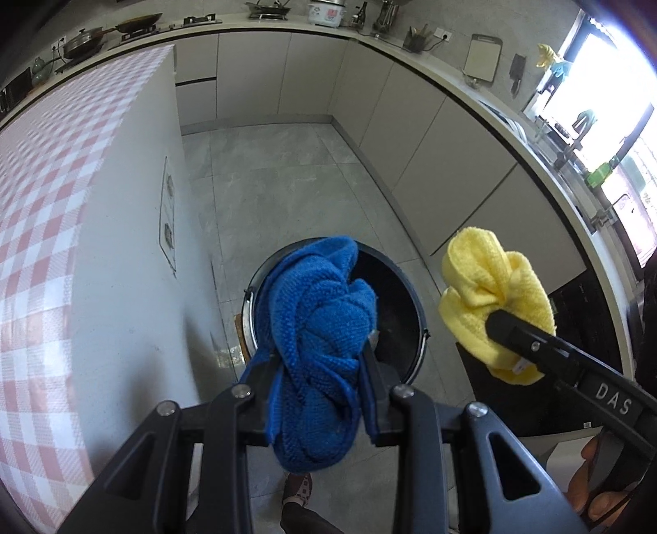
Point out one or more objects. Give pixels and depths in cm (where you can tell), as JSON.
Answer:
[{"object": "checked table", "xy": [44, 229]}, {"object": "bunched blue cloth", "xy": [324, 328], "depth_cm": 10.0}, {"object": "grey tile floor", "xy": [279, 180], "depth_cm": 133.7}]

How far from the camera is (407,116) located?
101.4 cm

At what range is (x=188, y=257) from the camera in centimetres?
41.8

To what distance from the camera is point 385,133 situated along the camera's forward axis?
3.998 feet

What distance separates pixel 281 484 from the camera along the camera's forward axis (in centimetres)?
69.8

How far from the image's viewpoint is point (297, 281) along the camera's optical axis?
108 millimetres

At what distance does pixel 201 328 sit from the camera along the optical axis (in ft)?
1.34

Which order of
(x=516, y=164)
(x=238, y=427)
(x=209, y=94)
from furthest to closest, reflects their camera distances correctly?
(x=209, y=94), (x=516, y=164), (x=238, y=427)

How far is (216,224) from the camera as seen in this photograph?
1.12m

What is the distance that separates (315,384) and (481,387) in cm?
131.3

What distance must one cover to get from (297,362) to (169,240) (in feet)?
0.94

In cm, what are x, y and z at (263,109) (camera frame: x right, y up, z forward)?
(-39.9, 122.4, 146.2)

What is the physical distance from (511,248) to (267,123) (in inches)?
68.89

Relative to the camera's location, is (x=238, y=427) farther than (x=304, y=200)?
No

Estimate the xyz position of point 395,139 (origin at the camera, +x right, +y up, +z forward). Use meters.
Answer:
(0.415, 0.766, 1.164)

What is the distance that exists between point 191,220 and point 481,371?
1339 millimetres

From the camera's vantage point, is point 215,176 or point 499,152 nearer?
point 499,152

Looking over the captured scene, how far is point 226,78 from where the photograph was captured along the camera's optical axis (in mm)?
1122
